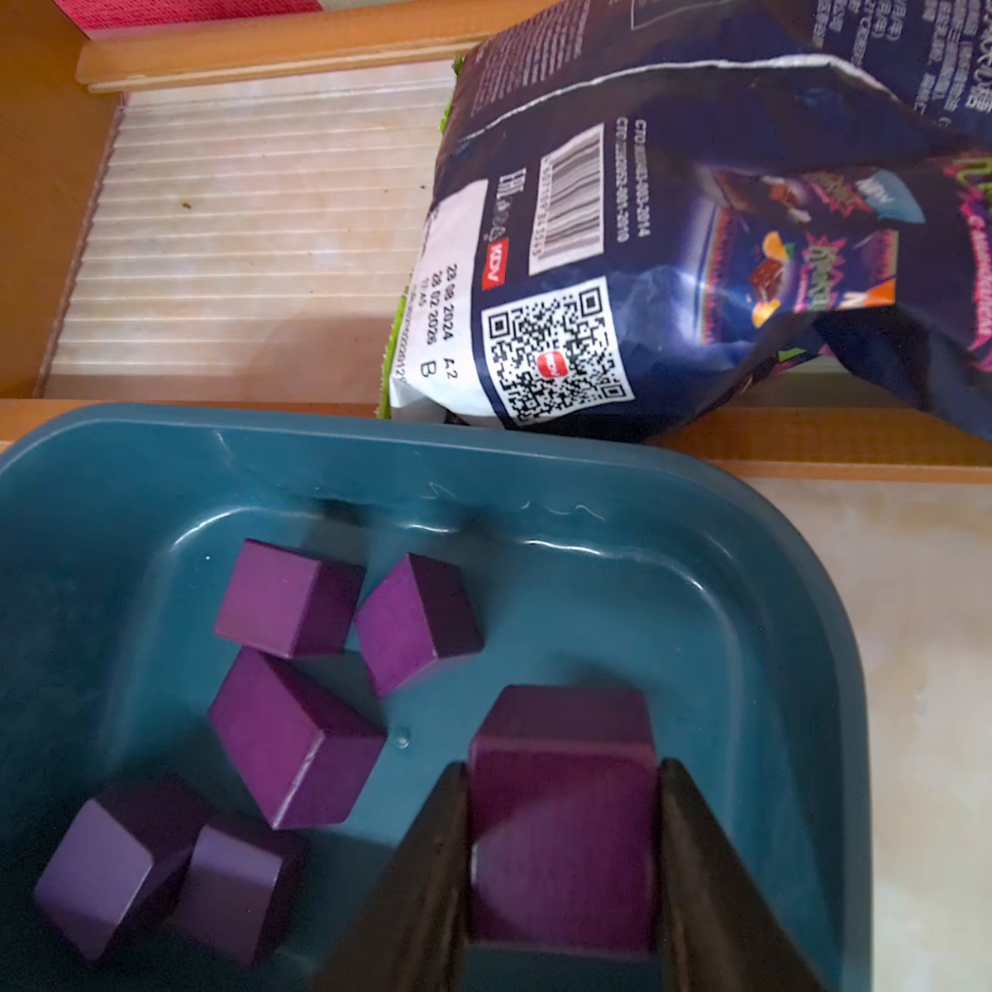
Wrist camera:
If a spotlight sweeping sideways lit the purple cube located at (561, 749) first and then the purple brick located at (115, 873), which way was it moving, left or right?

left

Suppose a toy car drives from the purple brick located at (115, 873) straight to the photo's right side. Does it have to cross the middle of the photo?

yes

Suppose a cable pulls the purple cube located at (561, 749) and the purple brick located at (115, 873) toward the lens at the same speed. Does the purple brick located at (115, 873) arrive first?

no

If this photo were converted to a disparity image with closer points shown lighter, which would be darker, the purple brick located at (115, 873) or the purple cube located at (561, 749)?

the purple brick

